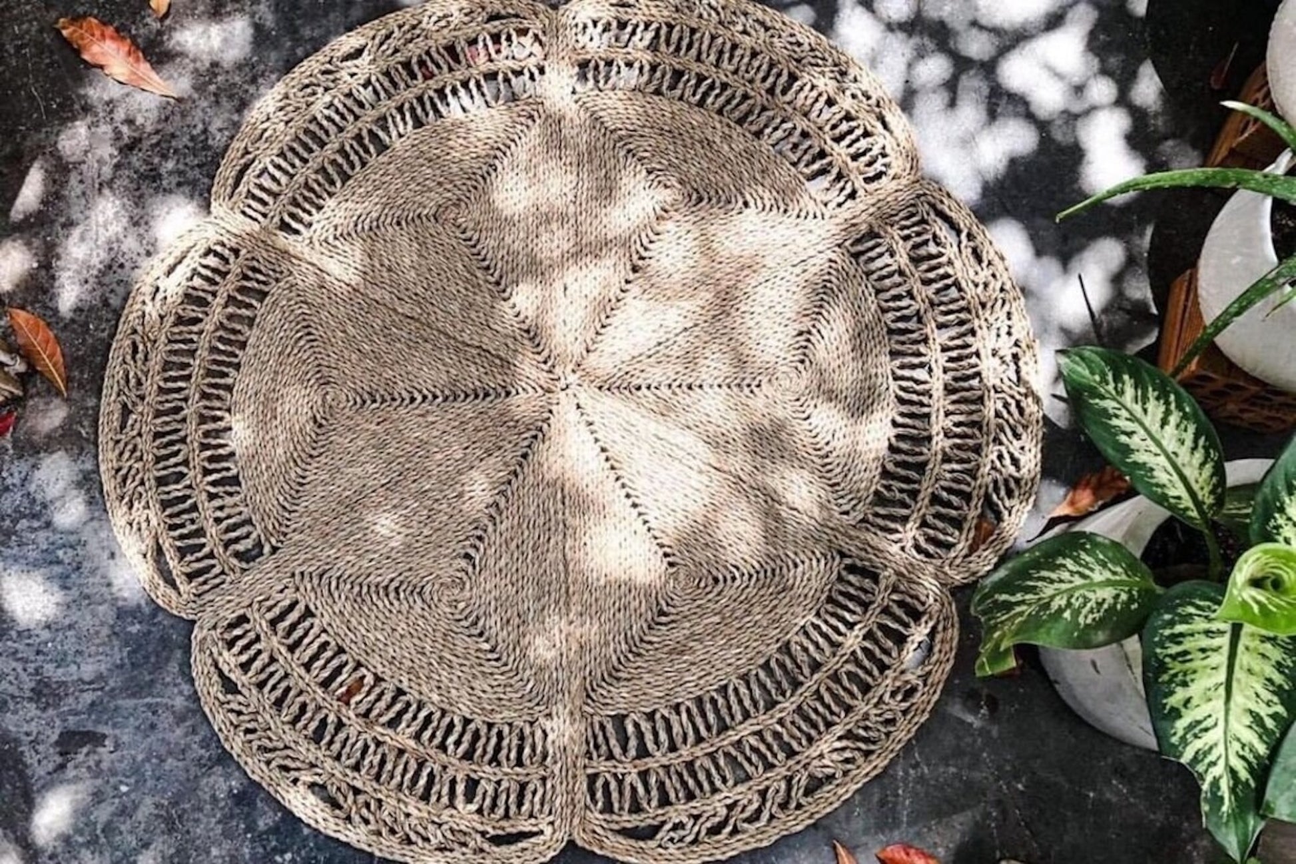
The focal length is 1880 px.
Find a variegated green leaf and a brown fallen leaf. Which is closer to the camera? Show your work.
Variegated green leaf: at (1061, 598), depth ~ 157.1 cm
Brown fallen leaf: at (113, 54), depth ~ 207.9 cm
Compare the depths: 157.1 < 207.9
Closer to the camera: variegated green leaf
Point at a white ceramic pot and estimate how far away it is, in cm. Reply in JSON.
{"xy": [1120, 662], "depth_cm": 175.7}
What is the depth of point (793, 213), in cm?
202.4
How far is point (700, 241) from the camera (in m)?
2.02
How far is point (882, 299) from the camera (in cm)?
201.2
